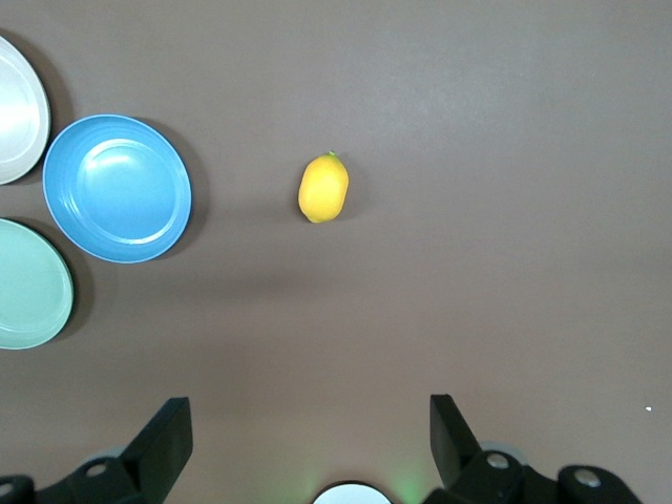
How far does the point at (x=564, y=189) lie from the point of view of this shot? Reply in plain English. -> It's about 55.5 centimeters away.
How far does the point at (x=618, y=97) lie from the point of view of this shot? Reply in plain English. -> It's about 52.4 centimeters away.
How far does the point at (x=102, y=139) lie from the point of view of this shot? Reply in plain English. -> It's about 53.8 centimeters away.
